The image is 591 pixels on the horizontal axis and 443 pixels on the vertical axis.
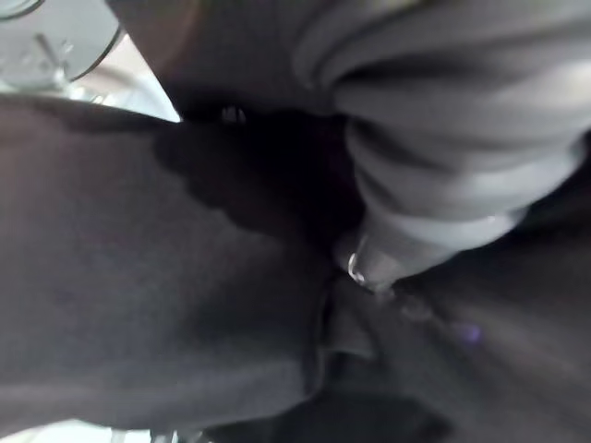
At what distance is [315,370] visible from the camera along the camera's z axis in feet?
0.367

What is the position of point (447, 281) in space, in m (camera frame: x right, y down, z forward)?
(0.049, 0.015, 0.097)

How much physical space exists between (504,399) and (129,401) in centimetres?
12.4

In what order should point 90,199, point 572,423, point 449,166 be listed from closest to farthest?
1. point 449,166
2. point 572,423
3. point 90,199

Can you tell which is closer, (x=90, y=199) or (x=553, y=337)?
(x=553, y=337)

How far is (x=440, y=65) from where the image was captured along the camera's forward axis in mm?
48

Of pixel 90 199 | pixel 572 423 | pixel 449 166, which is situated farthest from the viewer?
pixel 90 199

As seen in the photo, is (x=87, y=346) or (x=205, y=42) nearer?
(x=205, y=42)

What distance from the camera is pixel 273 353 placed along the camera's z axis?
0.355 ft

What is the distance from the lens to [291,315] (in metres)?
0.115

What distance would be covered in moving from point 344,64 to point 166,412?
0.390 ft

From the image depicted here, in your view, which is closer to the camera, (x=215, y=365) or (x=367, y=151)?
(x=367, y=151)

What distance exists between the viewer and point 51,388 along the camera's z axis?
0.295ft

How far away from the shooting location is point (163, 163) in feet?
0.404

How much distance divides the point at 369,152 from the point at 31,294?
119 millimetres

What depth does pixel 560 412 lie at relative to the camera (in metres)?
0.084

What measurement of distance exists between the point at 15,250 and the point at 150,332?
0.186 ft

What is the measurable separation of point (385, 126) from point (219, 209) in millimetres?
83

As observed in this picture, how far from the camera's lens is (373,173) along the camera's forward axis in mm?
69

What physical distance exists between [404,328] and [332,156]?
0.068 metres

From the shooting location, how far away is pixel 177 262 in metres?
0.115

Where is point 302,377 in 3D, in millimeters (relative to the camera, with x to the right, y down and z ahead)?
(0, 53, 111)

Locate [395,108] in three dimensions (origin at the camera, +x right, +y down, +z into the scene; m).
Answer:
(0.018, -0.025, 0.056)
